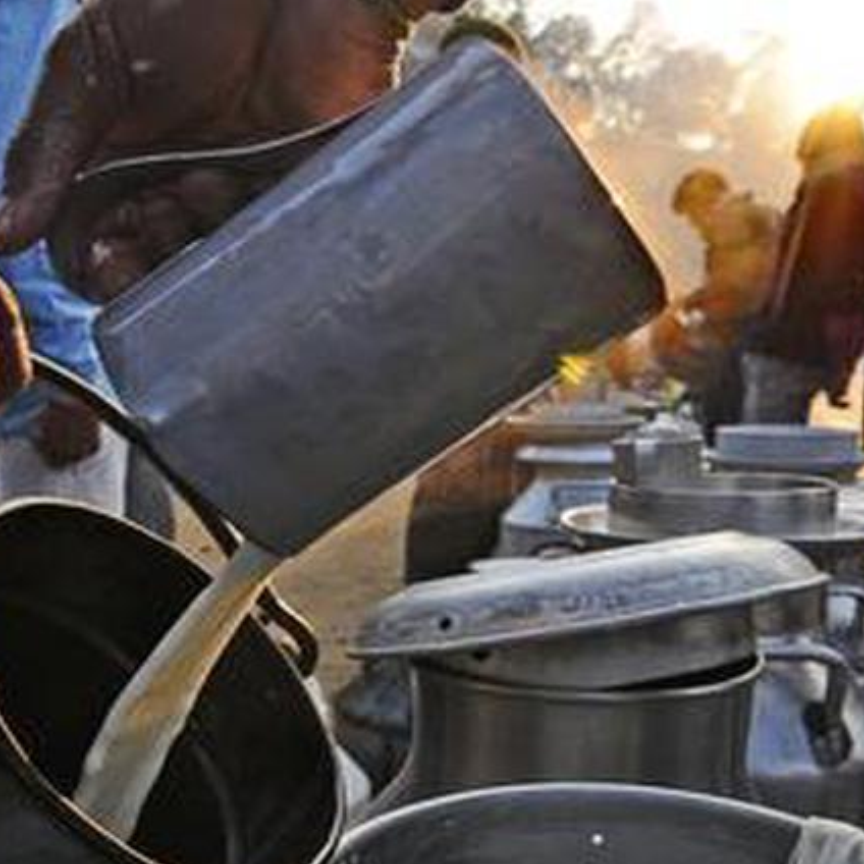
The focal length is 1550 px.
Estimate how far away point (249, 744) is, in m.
0.624
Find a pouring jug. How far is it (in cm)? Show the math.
Pixel: (365, 298)
Opposite edges: (141, 430), (591, 166)
Size in the image = √((591 − 141)² + (430 − 166)²) = 522 px
Real size ≈ 16.1 cm
Depth = focal length × real size / size in the image = 1550 × 16.1 / 522 = 47.8 cm
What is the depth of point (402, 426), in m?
0.485
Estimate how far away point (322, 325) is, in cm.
47.5
